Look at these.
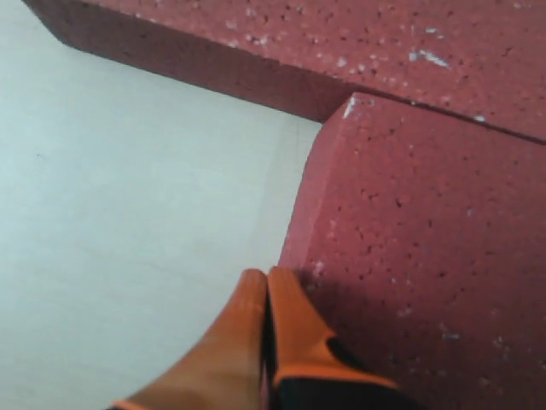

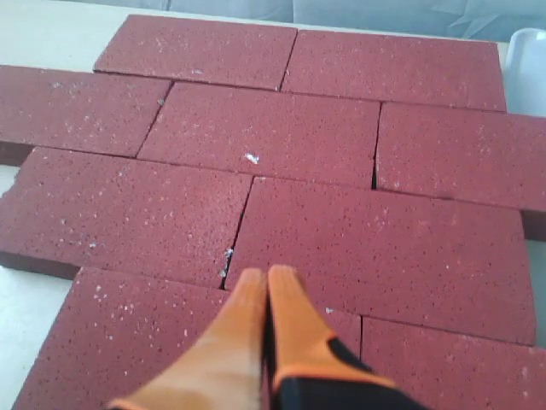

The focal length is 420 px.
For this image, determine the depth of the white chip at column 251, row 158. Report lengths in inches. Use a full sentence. Seen from the camera, the white chip at column 251, row 158 lies at a depth of 16.6 inches.
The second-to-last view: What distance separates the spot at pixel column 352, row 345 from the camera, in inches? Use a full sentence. The z-distance from the camera to the spot at pixel column 352, row 345 is 4.8 inches.
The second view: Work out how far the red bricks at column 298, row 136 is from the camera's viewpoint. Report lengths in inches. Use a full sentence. The camera depth at the red bricks at column 298, row 136 is 17.1 inches.
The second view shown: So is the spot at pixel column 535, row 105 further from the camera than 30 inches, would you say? Nope.
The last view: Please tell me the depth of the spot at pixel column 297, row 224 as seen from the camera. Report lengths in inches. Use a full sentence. The distance from the camera to the spot at pixel column 297, row 224 is 14.7 inches.
